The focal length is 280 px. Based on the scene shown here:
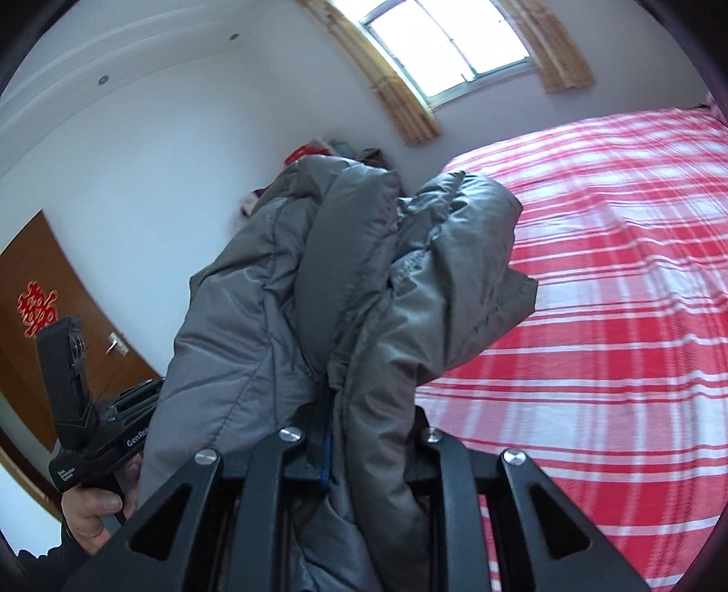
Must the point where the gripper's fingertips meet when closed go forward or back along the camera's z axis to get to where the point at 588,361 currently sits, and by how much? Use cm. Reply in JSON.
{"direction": "forward", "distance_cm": 5.4}

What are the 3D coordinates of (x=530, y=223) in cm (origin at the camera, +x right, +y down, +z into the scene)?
(30.4, -15.5, 40.0)

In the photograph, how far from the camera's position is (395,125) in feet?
5.909

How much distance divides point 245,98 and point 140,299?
1927mm

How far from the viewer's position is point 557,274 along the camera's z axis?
0.285m

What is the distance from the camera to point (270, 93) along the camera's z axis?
1.990 metres

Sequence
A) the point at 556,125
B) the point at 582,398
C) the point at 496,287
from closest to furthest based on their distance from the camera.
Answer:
the point at 496,287 → the point at 582,398 → the point at 556,125

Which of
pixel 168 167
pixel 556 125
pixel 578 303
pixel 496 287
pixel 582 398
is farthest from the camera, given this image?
pixel 168 167

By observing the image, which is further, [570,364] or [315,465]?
[570,364]

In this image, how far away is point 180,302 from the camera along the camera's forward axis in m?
1.567

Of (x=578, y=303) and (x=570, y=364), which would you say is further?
(x=578, y=303)

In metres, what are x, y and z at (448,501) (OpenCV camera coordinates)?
(0.022, 0.043, 0.051)

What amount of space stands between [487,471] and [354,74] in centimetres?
254.2

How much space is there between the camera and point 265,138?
1.979 meters

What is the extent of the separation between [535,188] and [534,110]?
1541mm

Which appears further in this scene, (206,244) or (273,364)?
(206,244)

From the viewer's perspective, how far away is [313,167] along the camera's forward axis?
132mm

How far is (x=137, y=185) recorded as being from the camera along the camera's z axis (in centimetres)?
133.1

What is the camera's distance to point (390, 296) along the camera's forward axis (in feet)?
0.343

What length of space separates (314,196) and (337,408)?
99mm

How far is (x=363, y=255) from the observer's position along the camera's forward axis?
0.108m

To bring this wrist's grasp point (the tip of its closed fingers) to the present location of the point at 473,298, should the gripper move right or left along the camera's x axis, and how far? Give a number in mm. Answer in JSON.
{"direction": "right", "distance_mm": 43}

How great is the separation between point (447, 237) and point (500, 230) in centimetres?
2.7

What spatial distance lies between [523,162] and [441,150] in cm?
146.6

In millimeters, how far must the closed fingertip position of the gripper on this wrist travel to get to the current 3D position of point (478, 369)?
185

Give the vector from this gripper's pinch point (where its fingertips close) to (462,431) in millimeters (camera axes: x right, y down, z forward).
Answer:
(95, 68, 92)

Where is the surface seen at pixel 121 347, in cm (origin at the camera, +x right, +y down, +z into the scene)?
(-134.0, 19.5, 119.6)
